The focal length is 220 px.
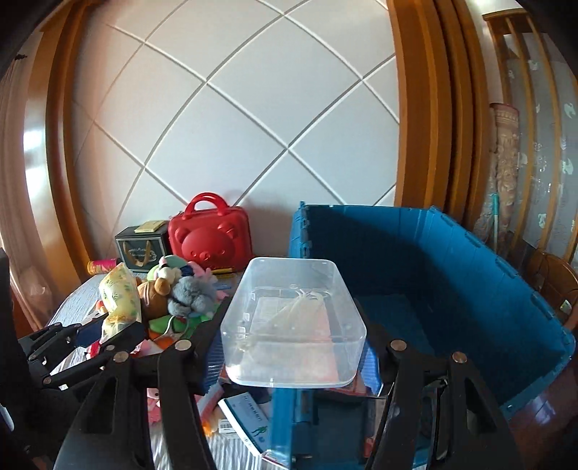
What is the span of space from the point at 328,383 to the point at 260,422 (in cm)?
35.1

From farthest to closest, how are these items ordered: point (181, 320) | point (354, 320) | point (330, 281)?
point (181, 320)
point (330, 281)
point (354, 320)

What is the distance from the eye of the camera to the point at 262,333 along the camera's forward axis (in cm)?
8.4

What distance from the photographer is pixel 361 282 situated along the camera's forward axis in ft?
2.16

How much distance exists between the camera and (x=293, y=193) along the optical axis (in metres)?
0.85

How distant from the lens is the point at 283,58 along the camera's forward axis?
60.8 centimetres

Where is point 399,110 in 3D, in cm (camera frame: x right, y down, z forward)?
(42.5, -51.3, 65.9)

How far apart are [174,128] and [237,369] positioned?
899 millimetres

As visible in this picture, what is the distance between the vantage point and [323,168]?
0.81m

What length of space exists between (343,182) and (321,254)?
1.213 ft

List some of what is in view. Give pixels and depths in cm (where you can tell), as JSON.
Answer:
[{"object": "clear plastic box", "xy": [293, 322]}, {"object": "dark gift box", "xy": [143, 246], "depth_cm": 75.6}, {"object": "packet", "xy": [121, 297], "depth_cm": 14.4}, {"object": "red bear-faced case", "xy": [210, 239], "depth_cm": 71.8}, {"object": "crate", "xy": [451, 289], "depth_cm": 42.4}]

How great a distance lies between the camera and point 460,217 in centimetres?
77.4

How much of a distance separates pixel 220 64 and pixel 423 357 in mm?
944

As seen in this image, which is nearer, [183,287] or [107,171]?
[183,287]

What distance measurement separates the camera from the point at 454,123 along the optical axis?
610 mm

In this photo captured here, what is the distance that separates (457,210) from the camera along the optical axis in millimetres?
757

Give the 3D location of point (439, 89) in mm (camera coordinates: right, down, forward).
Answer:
(564, -578, 527)

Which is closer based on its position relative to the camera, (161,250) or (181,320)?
(181,320)
